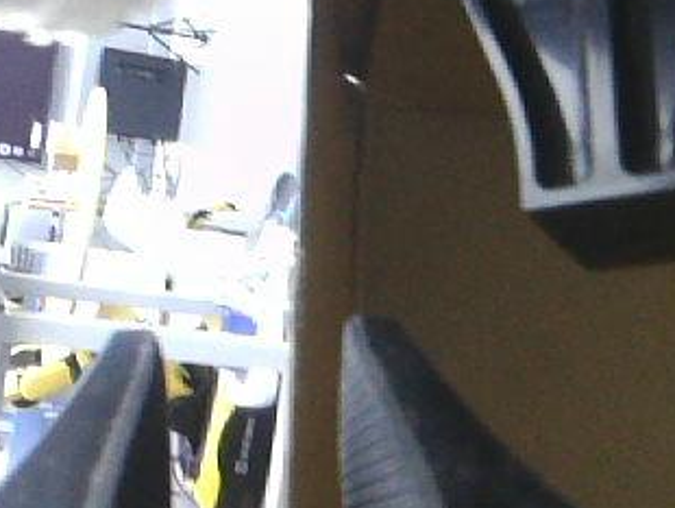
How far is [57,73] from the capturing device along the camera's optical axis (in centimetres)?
590.0

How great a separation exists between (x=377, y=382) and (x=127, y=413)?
23mm

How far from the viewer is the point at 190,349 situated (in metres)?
1.88

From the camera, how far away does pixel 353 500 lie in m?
0.11

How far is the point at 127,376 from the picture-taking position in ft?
0.34

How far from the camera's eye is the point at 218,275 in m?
2.58

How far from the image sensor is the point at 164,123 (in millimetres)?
6021

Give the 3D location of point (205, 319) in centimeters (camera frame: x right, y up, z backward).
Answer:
(-32.0, -15.9, -263.3)

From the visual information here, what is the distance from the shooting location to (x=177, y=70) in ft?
19.64

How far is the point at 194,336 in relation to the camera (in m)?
1.88

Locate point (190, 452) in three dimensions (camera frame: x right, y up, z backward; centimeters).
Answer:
(-48.7, -64.8, -362.9)

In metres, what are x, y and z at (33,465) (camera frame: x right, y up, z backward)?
(-0.025, -0.017, -0.088)

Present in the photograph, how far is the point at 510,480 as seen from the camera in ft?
0.29
